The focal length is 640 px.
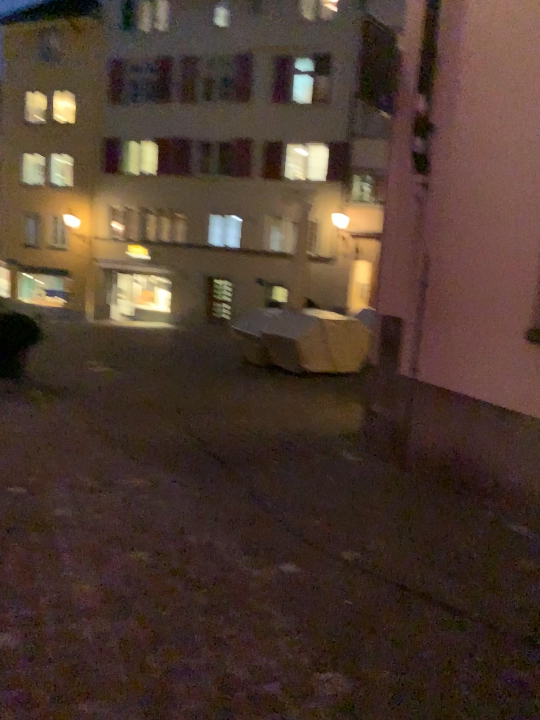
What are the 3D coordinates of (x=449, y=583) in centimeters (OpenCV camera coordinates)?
(78, 97, 277)

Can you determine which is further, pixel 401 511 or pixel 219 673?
pixel 401 511

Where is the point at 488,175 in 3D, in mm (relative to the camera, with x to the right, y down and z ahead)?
(1288, -1089, 3724)

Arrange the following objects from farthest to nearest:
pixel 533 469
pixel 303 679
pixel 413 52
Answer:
pixel 413 52 > pixel 533 469 > pixel 303 679

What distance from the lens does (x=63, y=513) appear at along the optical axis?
3405mm

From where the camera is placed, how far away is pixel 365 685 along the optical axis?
2055mm

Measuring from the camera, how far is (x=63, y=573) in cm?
270

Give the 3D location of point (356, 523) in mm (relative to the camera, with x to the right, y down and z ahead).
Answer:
(475, 891, 3487)

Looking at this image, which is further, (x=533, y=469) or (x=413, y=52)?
(x=413, y=52)

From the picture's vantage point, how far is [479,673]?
7.02 feet

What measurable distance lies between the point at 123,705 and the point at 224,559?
3.55 feet

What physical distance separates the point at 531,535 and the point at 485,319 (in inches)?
49.1

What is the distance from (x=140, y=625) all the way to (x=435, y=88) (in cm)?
366

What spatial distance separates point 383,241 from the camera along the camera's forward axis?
4395 mm

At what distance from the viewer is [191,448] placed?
4.75 meters

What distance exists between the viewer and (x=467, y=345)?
3.94 meters

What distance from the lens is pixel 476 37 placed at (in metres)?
3.89

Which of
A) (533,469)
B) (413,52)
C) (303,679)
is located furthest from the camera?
(413,52)

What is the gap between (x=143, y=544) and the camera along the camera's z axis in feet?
10.1

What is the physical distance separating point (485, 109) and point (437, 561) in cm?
261

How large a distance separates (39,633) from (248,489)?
1.87 m

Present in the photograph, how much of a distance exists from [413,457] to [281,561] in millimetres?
1629

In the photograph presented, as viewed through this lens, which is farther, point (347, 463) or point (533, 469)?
point (347, 463)
